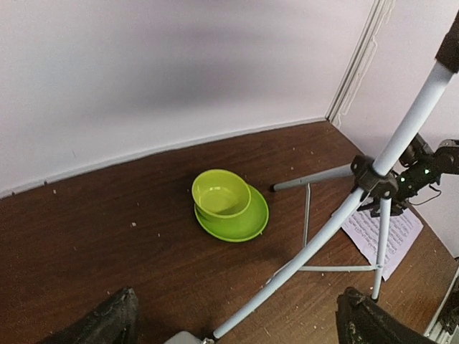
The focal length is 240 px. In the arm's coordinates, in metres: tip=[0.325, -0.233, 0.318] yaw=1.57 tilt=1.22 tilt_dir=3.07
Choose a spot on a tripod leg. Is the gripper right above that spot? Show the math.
Tripod leg: at (384, 204)
Spot straight below the gripper: below the image
Offset right in the image ≈ 0.186 m
Offset up in the image ≈ 0.126 m
Image right, in the arm's axes = (cos(yaw), sin(yaw)) = (cos(1.57), sin(1.57)) = (0.001, 1.000)
Image up, in the arm's axes = (-sin(yaw), cos(yaw)) = (-1.000, 0.001)
Move = offset right * image right + offset up * image up = 0.186 * (0.001, 1.000) + 0.126 * (-1.000, 0.001) = (-0.126, 0.186) m
Target = tip + move = (0.325, -0.233) + (-0.126, 0.186) = (0.199, -0.047) m
Length of the move = sqrt((-0.126)^2 + 0.186^2) = 0.225 m
Lined up (within 0.02 m)? 0.225 >= 0.02, so no
